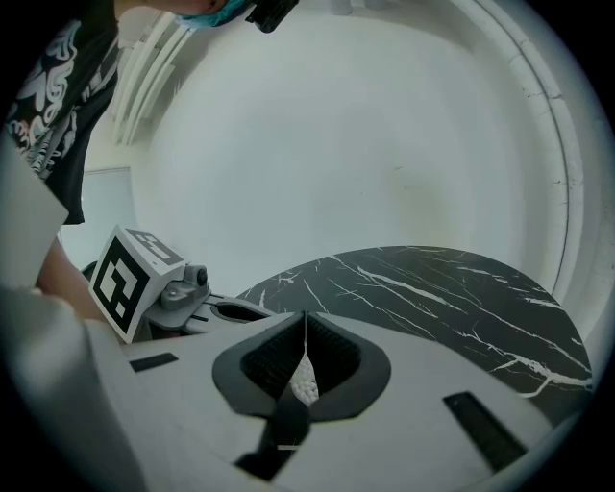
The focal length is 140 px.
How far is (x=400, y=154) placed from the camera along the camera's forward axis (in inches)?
16.32

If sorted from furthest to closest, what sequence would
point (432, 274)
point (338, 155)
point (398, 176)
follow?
point (338, 155)
point (398, 176)
point (432, 274)

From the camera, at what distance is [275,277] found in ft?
1.845

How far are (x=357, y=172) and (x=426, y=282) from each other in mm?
435

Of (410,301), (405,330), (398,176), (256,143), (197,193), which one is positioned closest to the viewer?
(405,330)

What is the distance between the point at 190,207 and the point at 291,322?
1.262 meters

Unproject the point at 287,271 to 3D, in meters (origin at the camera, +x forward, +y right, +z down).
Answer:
(0.588, -0.087, 0.107)

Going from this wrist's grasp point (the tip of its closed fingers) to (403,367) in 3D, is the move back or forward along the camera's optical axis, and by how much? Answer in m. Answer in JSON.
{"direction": "back", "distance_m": 0.064}

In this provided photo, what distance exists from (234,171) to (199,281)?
74.1 cm

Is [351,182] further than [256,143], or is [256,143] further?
[256,143]

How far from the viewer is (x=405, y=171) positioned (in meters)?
0.425

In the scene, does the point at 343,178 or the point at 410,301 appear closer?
the point at 410,301

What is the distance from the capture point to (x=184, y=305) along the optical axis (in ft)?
0.338

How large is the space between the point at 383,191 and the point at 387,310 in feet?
1.398

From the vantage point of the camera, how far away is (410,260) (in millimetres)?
367

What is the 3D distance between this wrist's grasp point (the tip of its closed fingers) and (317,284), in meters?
0.309

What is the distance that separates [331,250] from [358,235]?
0.136 metres

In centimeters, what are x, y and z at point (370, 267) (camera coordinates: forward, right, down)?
(41.4, 18.6, 6.6)

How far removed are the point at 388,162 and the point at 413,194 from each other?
14.6 cm

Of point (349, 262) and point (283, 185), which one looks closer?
point (349, 262)

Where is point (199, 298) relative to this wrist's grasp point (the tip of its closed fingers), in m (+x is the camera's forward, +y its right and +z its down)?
(0.022, -0.110, 0.004)

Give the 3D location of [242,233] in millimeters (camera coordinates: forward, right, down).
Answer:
(762, -368, -65)

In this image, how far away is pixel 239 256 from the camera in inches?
32.28

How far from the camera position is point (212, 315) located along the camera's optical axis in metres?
0.114

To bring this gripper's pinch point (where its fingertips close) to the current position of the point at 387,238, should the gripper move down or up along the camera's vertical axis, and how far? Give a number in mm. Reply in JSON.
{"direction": "up", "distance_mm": 80}

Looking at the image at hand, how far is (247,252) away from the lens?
0.786 meters

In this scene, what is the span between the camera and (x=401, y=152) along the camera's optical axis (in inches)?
16.17
